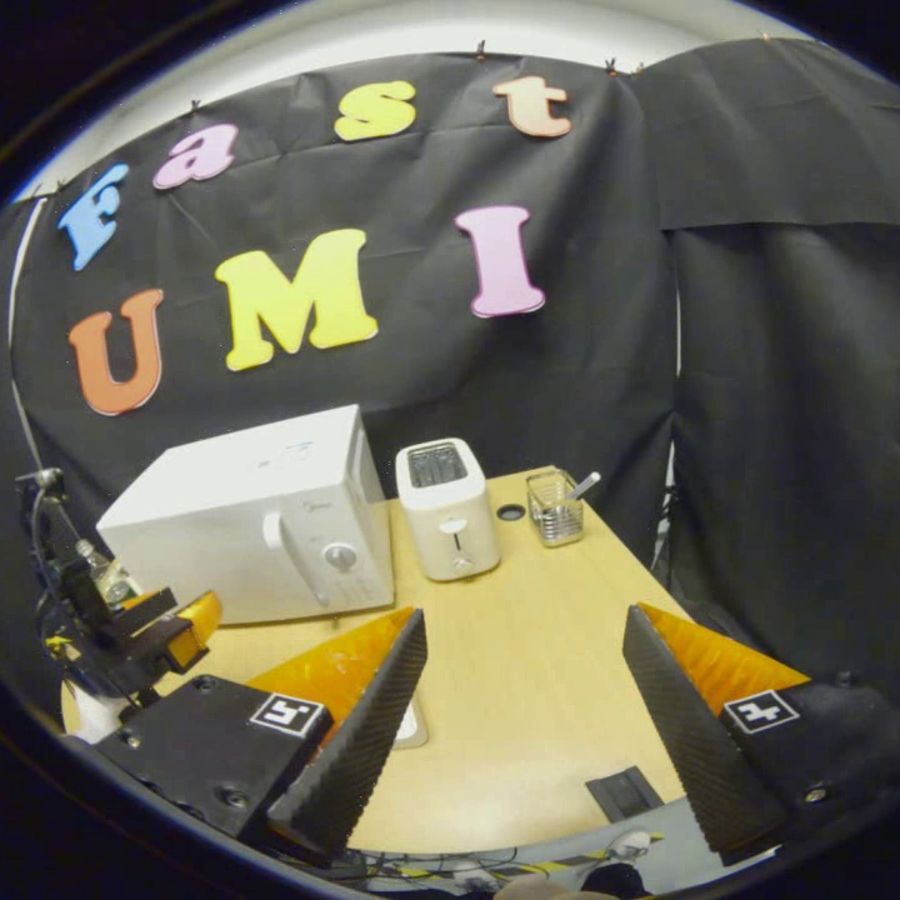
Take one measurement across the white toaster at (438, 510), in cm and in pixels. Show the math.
Actual size ≈ 11.4 cm
Edge pixels: (406, 517), (487, 501)
Size in pixels = √((487 − 406)² + (517 − 501)²) = 83 px
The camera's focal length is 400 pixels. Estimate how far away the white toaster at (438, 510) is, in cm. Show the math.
Depth = focal length × actual size / size in pixels = 400 × 11.4 / 83 = 54.9 cm
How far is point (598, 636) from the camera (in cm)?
44.2
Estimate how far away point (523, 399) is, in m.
0.919
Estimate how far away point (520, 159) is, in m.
0.683
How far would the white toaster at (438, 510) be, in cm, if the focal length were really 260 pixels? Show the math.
Depth = focal length × actual size / size in pixels = 260 × 11.4 / 83 = 35.7 cm
